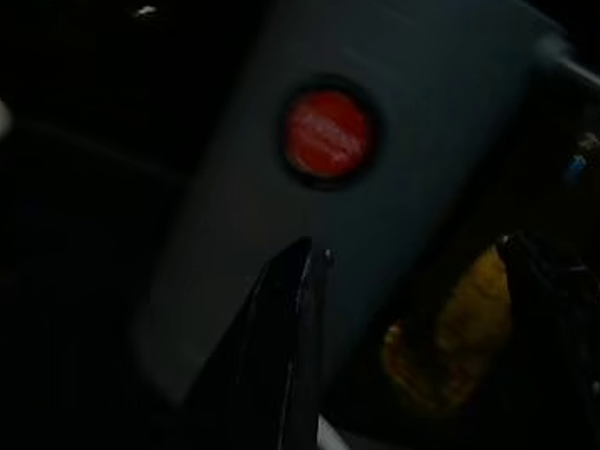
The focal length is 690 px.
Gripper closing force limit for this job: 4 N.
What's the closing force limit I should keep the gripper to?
The closing force limit is 4 N.

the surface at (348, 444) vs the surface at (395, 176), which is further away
The surface at (348, 444)

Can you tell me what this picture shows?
A dark, blurry close-up shows black pointed gripper fingers in front of a grey rectangular object with a round, dark-rimmed red spot on it, with something yellowish-brown off to the right.

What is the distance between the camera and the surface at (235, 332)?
85 mm

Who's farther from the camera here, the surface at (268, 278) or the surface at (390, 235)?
The surface at (390, 235)

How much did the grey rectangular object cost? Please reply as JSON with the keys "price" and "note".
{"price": null, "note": "The photo doesn't show what the object cost, so I can't tell."}

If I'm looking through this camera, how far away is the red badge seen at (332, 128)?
255 mm

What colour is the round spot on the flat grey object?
The round spot is red.

